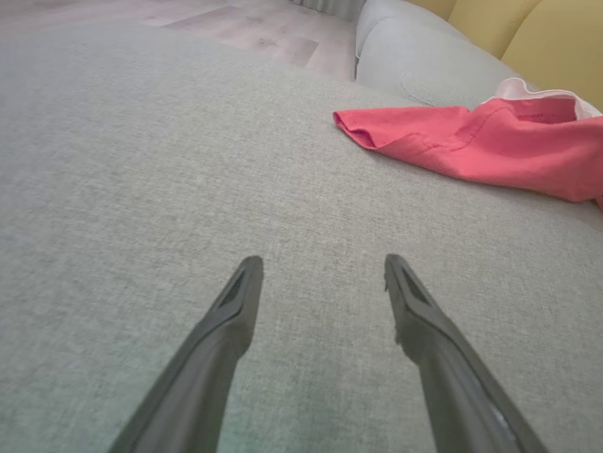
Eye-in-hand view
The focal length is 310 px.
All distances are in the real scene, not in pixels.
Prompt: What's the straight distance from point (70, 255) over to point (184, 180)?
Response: About 65 millimetres, straight-line.

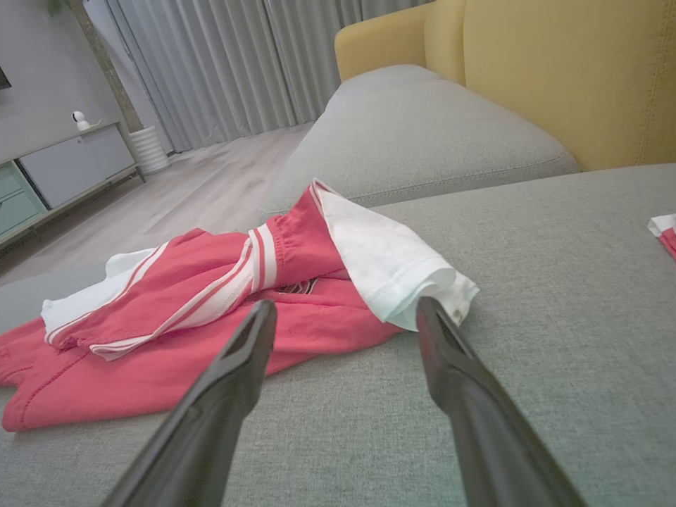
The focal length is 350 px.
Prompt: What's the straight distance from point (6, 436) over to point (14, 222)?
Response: About 2292 millimetres, straight-line.

